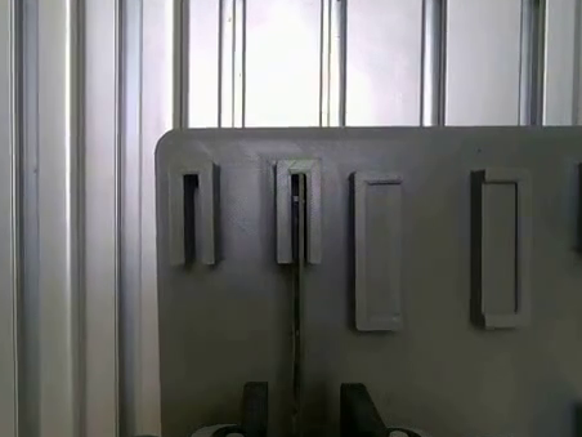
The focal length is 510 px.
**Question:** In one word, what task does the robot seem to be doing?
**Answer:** Insertion

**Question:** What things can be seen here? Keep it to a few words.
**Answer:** grey plate with raised holders, metal rails, gripper fingers

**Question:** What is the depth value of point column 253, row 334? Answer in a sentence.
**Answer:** Point column 253, row 334 sits 189 mm from the camera.

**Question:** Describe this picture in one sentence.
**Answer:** A robot gripper's dark fingers are at the bottom edge, over a grey plate with raised rectangular holders that lies on a ribbed metal surface.

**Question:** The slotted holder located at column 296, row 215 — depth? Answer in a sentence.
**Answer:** From where the picture was taken, the slotted holder located at column 296, row 215 is about 175 mm away.

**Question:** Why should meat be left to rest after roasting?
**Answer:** Resting helps the meat hold on to its juices when it is cut.

